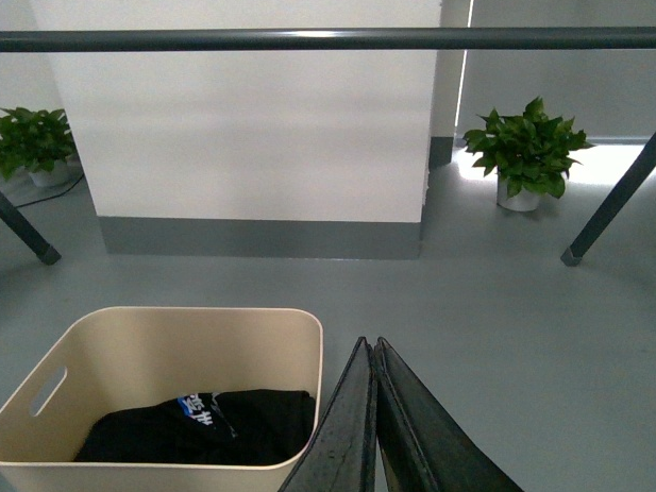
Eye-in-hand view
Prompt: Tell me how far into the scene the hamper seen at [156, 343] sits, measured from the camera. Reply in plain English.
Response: The estimated depth of the hamper seen at [156, 343] from the camera is 65.1 cm.

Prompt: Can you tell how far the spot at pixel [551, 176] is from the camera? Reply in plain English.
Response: In this image, the depth of the spot at pixel [551, 176] is roughly 132.7 cm.

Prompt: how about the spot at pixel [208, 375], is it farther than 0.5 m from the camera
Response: Yep.

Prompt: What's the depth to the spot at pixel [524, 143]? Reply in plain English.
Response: The range from the camera to the spot at pixel [524, 143] is 132.7 cm.

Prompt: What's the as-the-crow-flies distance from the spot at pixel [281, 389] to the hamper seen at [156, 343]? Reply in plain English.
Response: A string stretched from the spot at pixel [281, 389] to the hamper seen at [156, 343] would measure 21.0 cm.

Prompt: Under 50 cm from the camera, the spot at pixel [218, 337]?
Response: Nope.

